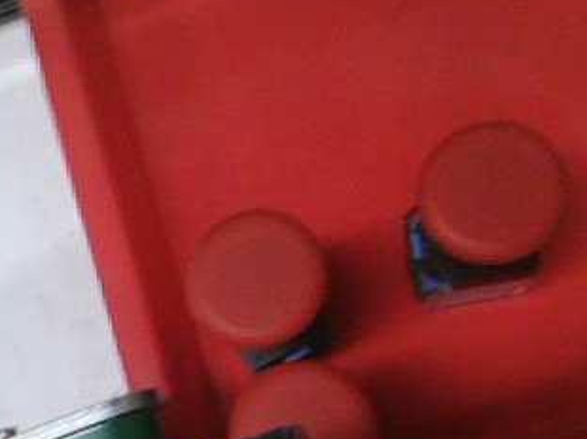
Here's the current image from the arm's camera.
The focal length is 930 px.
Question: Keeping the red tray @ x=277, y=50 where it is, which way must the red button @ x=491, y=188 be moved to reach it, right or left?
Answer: left

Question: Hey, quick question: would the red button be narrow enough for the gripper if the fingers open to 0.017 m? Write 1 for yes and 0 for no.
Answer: 0

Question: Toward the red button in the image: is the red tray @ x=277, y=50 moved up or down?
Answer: down

